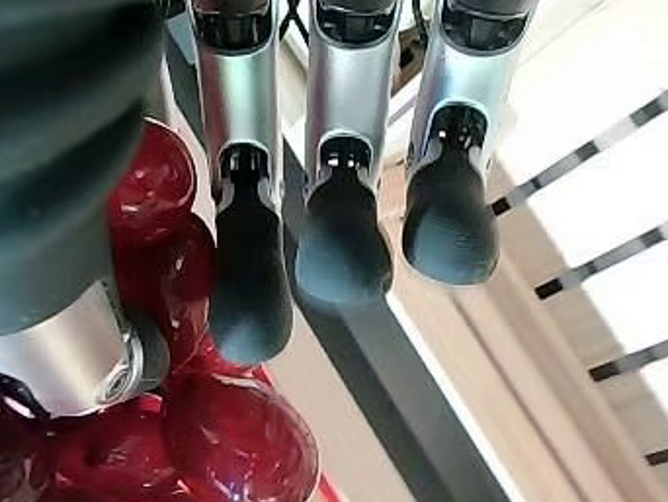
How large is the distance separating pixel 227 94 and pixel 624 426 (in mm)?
465

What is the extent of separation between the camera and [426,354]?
0.393 m

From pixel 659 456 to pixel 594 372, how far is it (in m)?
0.079

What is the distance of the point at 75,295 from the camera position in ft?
0.228

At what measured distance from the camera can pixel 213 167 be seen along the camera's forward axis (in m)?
0.138

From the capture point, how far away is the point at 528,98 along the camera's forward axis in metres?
0.463

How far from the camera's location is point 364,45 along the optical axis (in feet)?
0.420

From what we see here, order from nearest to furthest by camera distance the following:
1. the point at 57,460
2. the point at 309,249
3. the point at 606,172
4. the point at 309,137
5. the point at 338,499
the point at 57,460 < the point at 309,249 < the point at 309,137 < the point at 338,499 < the point at 606,172

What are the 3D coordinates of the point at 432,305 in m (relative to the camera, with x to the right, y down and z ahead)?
(0.067, 0.038, 0.425)

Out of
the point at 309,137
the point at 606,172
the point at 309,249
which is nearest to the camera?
the point at 309,249

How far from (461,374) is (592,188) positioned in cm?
16.5

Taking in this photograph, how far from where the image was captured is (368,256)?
0.117 metres

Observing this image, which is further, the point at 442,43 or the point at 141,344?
the point at 442,43

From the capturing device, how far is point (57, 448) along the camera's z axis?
0.094 meters

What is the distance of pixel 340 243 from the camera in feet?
0.382

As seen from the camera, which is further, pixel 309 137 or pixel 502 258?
pixel 502 258

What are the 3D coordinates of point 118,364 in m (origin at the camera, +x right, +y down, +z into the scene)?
(-0.031, 0.016, 0.085)

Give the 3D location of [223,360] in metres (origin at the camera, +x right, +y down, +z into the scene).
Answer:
(-0.021, 0.020, 0.112)

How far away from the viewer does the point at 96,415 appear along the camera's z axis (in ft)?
0.317

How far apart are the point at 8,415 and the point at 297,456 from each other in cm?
4.5

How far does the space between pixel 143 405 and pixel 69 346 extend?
1.14 inches

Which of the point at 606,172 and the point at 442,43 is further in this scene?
the point at 606,172

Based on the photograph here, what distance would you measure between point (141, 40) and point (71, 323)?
3.4 cm
